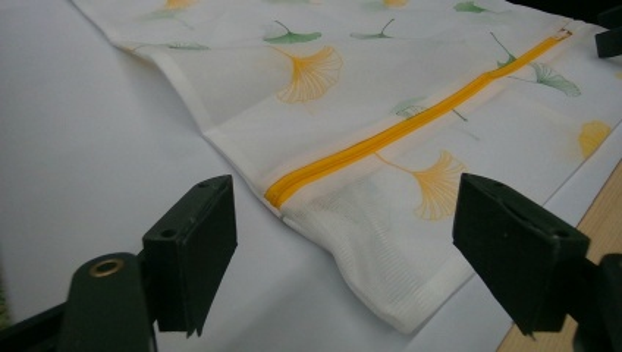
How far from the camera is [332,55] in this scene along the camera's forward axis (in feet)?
0.891

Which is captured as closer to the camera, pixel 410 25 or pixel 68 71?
pixel 68 71

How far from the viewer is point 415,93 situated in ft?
0.790

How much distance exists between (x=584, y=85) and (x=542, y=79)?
1.32 inches

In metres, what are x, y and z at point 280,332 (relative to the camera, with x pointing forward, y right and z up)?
(0.123, -0.012, -0.061)

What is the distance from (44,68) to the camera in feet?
0.775

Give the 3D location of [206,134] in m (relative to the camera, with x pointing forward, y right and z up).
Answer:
(0.196, -0.065, 0.026)

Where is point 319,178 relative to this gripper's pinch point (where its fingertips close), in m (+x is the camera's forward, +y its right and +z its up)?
(0.062, -0.005, 0.006)

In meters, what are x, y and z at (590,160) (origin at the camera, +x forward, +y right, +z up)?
(0.202, 0.178, 0.010)

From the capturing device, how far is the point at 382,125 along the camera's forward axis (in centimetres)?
21.2

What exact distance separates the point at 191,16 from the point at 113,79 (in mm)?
119

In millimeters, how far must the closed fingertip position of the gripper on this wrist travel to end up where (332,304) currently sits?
49

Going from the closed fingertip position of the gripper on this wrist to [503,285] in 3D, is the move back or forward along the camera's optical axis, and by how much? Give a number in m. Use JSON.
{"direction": "back", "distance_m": 0.036}

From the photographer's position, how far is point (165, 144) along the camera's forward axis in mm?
189

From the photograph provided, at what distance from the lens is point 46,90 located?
0.219 meters

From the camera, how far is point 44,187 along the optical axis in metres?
0.164

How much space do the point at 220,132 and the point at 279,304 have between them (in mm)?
113

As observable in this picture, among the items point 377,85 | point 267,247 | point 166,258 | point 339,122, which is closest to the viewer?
point 166,258

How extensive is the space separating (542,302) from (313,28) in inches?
11.77

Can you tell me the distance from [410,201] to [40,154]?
20.8 cm

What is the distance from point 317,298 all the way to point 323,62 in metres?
0.195

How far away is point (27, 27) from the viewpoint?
275 mm

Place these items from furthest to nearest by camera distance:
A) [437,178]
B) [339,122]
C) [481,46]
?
1. [481,46]
2. [339,122]
3. [437,178]

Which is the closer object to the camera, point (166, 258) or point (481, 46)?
point (166, 258)

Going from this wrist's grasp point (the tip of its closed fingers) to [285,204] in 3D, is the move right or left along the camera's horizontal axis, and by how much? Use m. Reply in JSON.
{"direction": "left", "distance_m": 0.023}

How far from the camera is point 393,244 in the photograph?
5.98 inches

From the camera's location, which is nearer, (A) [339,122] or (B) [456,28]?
(A) [339,122]
